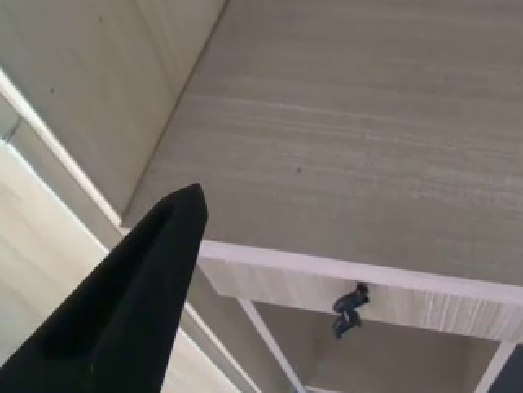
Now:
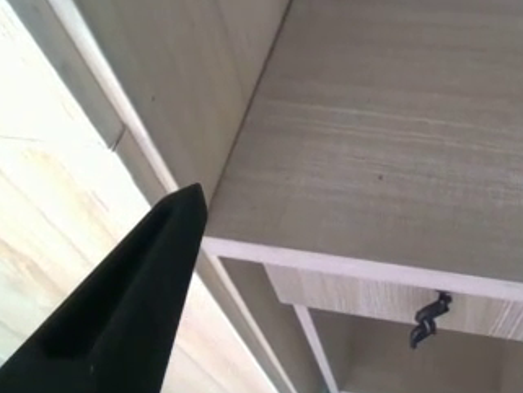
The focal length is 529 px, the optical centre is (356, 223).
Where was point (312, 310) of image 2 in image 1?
[255, 304]
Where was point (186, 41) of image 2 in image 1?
[92, 35]
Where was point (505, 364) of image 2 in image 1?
[468, 361]
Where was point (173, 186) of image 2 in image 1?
[83, 178]
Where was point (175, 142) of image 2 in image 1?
[82, 134]
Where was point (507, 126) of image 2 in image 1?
[430, 119]
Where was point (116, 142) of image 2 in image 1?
[11, 133]
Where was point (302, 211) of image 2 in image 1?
[221, 203]
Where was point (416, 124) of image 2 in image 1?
[340, 118]
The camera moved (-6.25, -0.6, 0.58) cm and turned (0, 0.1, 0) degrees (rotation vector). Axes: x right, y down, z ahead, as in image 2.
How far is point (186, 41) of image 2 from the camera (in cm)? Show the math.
Match in image 1: (92, 35)
Lens distortion: small
With the camera's turn undone = (92, 35) rotated by (0, -0.1, 0) degrees = (91, 35)
Parallax in x = 91 - 186 = -95 px
Pixels from centre = 91 - 356 = -265 px
Depth = (focal length × move right - pixels from centre × move ahead) / parallax = (529 × (-6.25) - (-265) × 0.58) / (-95) = (-3306.25 - (-153.7)) / (-95) = -3152.55 / (-95) = 33.2 cm
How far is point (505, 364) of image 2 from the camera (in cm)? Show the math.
Match in image 1: (468, 361)
Lens distortion: small
With the camera's turn undone = (468, 361) rotated by (0, -0.1, 0) degrees = (467, 361)
Parallax in x = 467 - 505 = -38 px
Pixels from centre = 467 - 356 = 111 px
Depth = (focal length × move right - pixels from centre × move ahead) / parallax = (529 × (-6.25) - 111 × 0.58) / (-38) = (-3306.25 - 64.38) / (-38) = -3370.63 / (-38) = 88.7 cm
